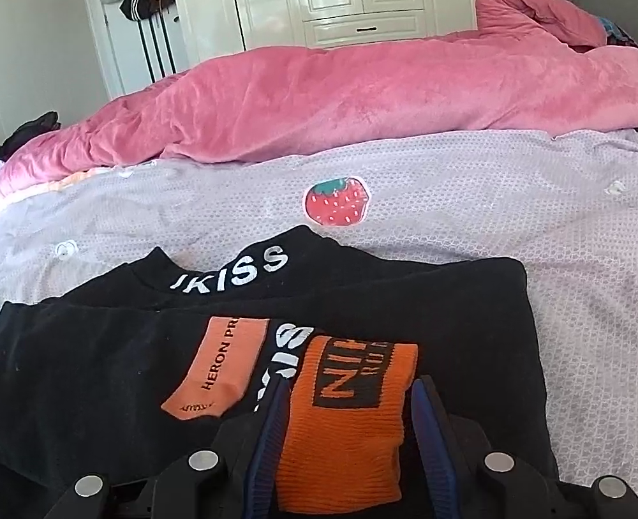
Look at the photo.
Q1. At what distance from the camera does pixel 234,40 appear? In mm, please.
A1. 2267 mm.

Q2. At what distance from the camera does pixel 506,36 appear? In mm, please.
A2. 850 mm.

Q3. At what distance from the camera does pixel 54,225 appear? In mm, please.
A3. 450 mm.

